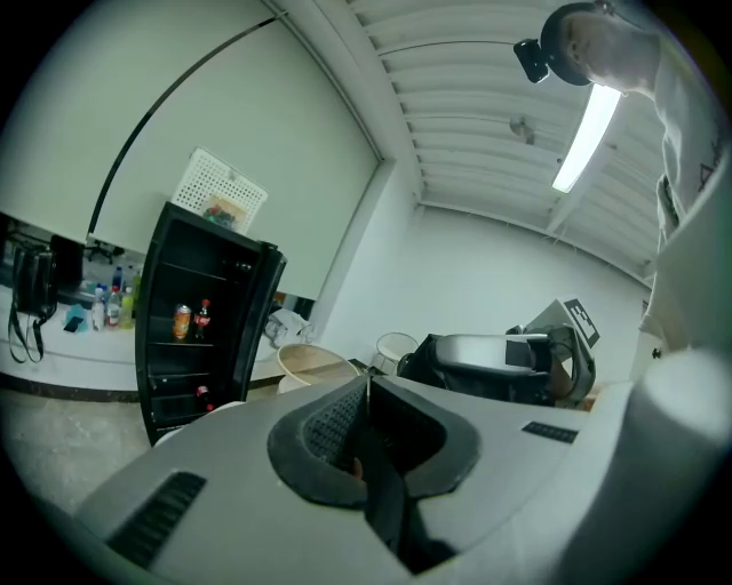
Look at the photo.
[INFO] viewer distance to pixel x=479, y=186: 1859 mm
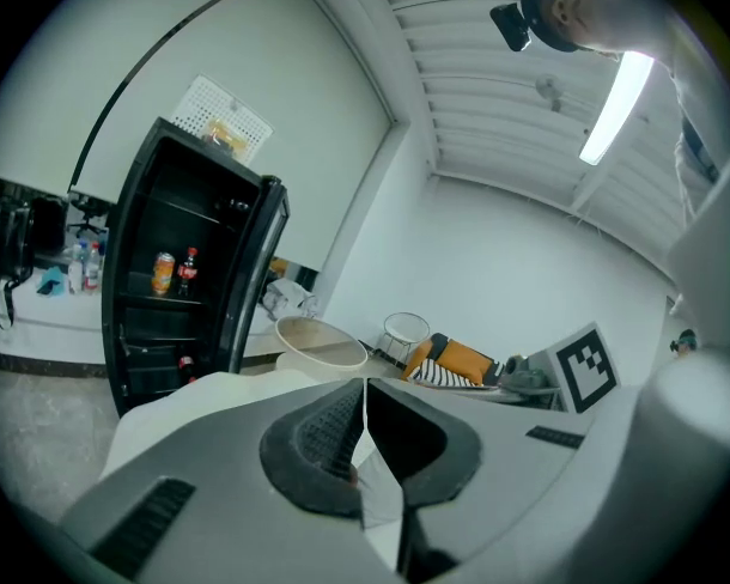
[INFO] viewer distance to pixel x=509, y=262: 1833 mm
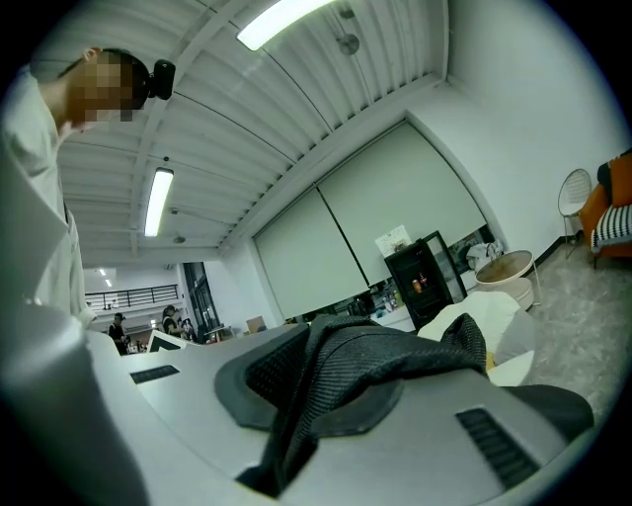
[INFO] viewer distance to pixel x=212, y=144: 1291 mm
